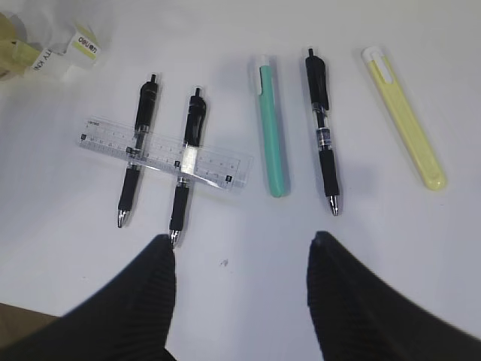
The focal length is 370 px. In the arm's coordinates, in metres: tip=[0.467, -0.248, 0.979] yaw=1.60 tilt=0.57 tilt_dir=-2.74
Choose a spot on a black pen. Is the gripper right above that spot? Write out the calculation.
Black pen: at (314, 64)
Going straight down, the gripper lands at: (286, 219)
Error right in the image ~ 0.027 m
Error up in the image ~ 0.132 m
Image right, in the arm's axes = (cos(yaw), sin(yaw)) = (cos(1.60), sin(1.60)) = (-0.029, 1.000)
Image up, in the arm's axes = (-sin(yaw), cos(yaw)) = (-1.000, -0.029)
Move = error right * image right + error up * image up = 0.027 * (-0.029, 1.000) + 0.132 * (-1.000, -0.029) = (-0.133, 0.023) m
Target = tip + move = (0.467, -0.248) + (-0.133, 0.023) = (0.334, -0.225) m
Distance to move = sqrt((-0.133)**2 + 0.023**2) = 0.135 m
Lined up (within 0.02 m)? 0.135 >= 0.02, so no
